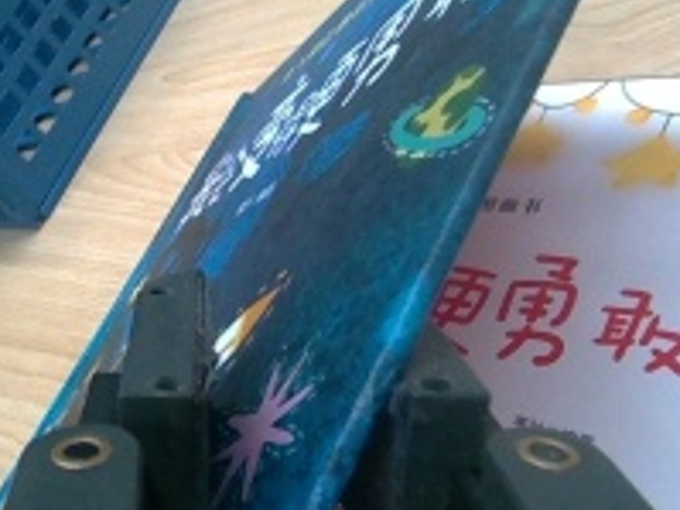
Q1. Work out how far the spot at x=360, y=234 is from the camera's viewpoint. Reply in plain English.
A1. In this image, the depth of the spot at x=360, y=234 is roughly 10.4 centimeters.

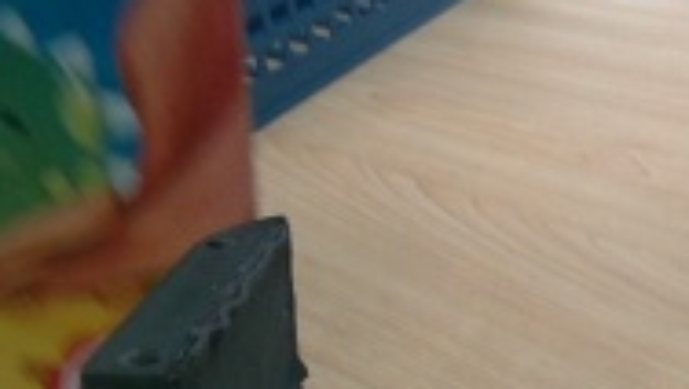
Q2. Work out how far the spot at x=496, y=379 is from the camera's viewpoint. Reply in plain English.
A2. In this image, the depth of the spot at x=496, y=379 is roughly 24.6 centimeters.

